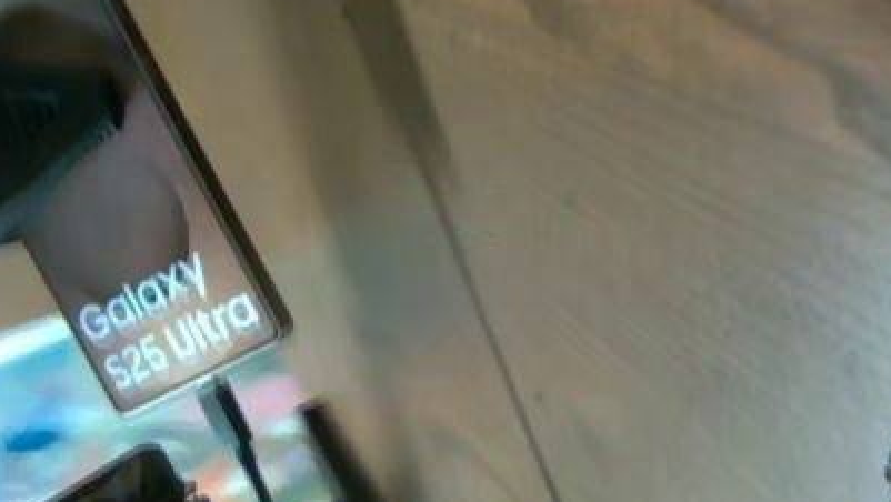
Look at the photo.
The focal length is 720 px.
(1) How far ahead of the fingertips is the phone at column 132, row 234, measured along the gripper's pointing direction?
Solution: The forward distance from the fingertips along the tool axis to the phone at column 132, row 234 is 13.3 centimetres.
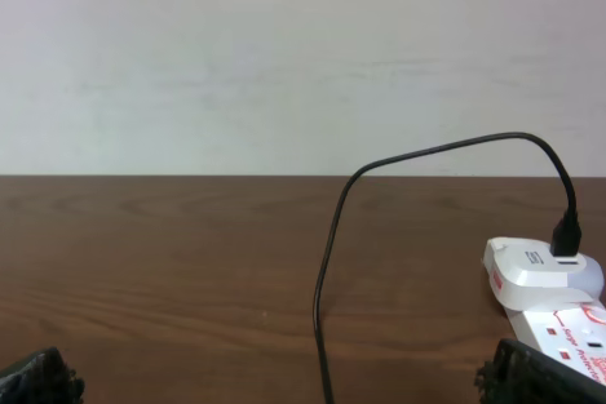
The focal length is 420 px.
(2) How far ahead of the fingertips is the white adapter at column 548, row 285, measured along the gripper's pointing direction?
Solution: The forward distance from the fingertips along the tool axis to the white adapter at column 548, row 285 is 18.4 centimetres.
